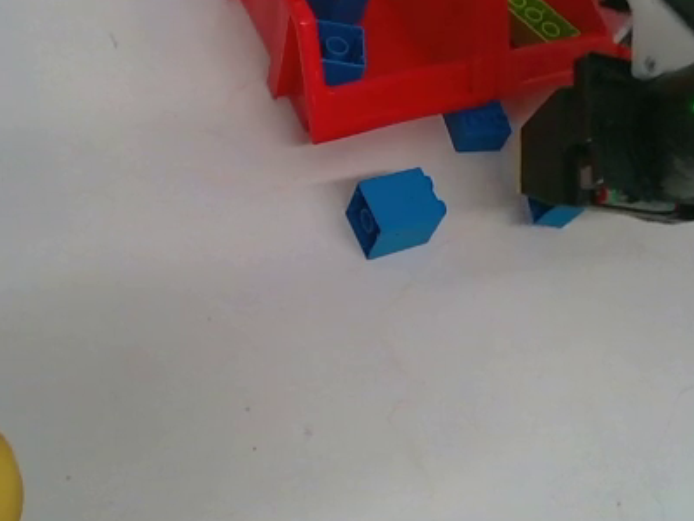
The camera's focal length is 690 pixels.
Jaw opening for the blue brick near 394,211? Answer in inches. 1.9in
